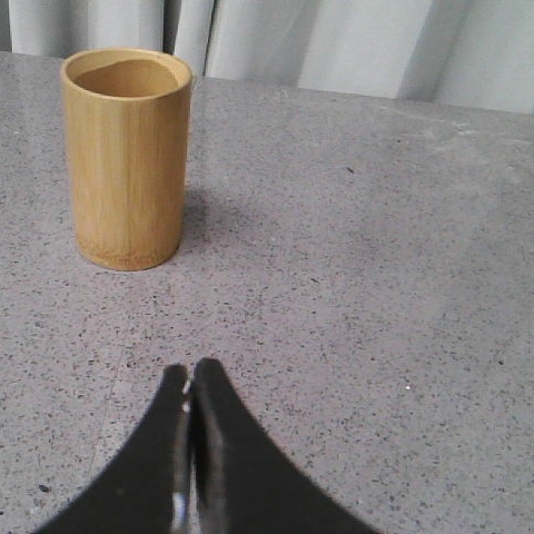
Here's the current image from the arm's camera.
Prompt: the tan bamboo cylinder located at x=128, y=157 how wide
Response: Somewhere near 0.076 m.

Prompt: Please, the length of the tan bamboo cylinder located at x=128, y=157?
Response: Around 0.151 m long.

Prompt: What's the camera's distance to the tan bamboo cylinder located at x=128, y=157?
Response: That's 0.329 m.

